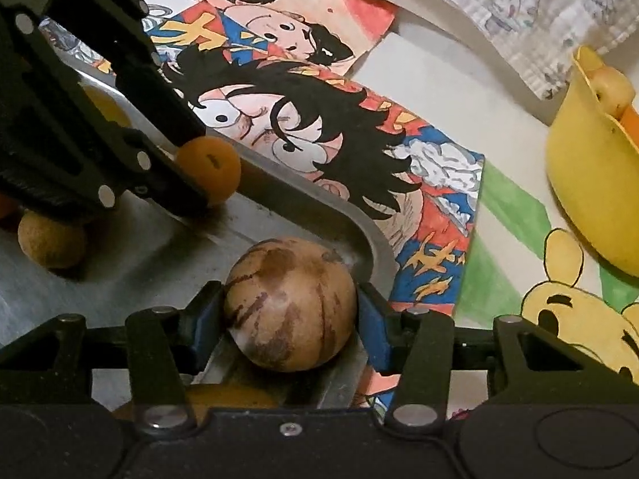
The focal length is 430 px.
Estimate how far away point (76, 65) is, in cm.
23.6
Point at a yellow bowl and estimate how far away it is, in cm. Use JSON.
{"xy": [626, 205], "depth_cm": 22.1}
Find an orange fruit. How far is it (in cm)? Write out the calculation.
Location: (208, 159)
Edges: (192, 140), (234, 191)
Apparent size = sqrt((234 - 192)^2 + (191 - 140)^2) = 66 px
Real size ≈ 3.1 cm
Depth = focal length * real size / apparent size = 430 * 3.1 / 66 = 20.2 cm
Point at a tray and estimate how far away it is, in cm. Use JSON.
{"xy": [148, 256], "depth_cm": 17.9}
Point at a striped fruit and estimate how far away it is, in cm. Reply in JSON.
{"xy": [290, 290], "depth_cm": 13.0}
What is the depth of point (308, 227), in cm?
21.4
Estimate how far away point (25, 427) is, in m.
0.044
